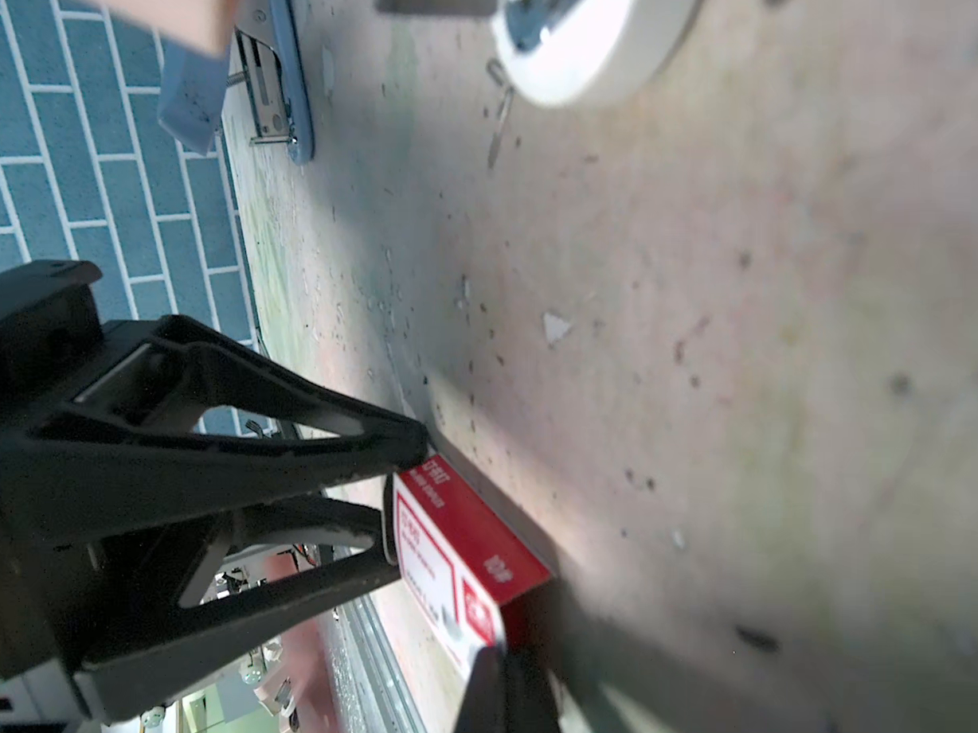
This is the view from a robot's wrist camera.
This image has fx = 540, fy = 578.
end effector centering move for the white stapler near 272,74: 8cm to the left; 9cm up
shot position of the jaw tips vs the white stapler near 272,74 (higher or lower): lower
